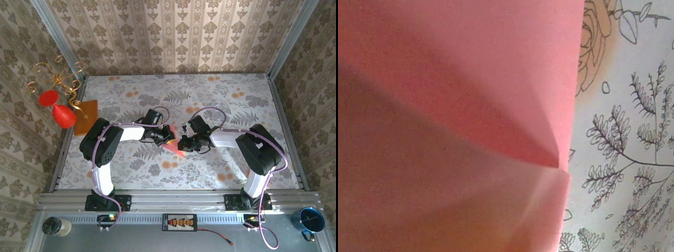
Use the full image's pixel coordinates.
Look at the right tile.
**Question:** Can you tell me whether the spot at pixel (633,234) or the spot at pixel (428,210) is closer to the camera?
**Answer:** the spot at pixel (428,210)

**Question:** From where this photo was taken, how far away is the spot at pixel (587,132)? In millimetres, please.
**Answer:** 91 mm

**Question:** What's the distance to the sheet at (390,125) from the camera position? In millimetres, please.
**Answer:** 52 mm

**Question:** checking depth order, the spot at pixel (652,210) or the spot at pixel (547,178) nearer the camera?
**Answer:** the spot at pixel (547,178)

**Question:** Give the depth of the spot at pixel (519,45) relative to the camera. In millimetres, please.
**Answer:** 66 mm

